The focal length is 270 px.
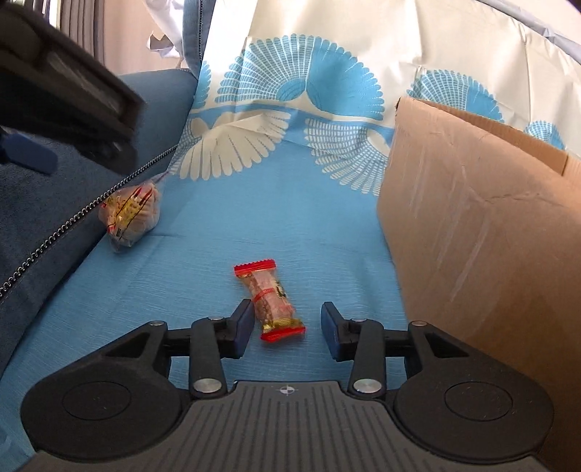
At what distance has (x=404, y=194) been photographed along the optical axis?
20.4 cm

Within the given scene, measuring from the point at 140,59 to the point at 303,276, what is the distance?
2.826 ft

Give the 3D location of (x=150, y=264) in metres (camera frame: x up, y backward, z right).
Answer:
(-0.017, -0.204, -0.113)

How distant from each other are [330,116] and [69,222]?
38.3 centimetres

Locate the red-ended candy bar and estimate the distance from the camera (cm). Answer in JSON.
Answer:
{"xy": [269, 301], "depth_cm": 14.4}

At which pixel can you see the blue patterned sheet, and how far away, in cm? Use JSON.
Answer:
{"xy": [290, 203], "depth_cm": 29.2}

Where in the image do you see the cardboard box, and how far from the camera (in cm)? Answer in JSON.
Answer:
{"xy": [483, 224], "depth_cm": 9.6}

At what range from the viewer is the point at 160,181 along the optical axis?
1.011 feet

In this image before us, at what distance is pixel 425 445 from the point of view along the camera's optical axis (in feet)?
0.12

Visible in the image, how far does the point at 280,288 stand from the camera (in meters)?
0.15

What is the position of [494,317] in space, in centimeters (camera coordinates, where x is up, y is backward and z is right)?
(-2.9, -8.1, 8.1)

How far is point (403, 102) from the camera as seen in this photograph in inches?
8.03

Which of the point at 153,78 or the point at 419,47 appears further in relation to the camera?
the point at 419,47

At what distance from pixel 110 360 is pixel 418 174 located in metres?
0.20

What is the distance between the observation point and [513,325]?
0.07m

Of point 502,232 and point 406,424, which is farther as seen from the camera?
point 502,232

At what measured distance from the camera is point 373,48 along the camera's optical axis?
376 millimetres

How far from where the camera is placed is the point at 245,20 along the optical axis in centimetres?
36.0

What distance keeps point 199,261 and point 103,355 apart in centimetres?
15.2

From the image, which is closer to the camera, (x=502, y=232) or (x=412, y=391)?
(x=412, y=391)
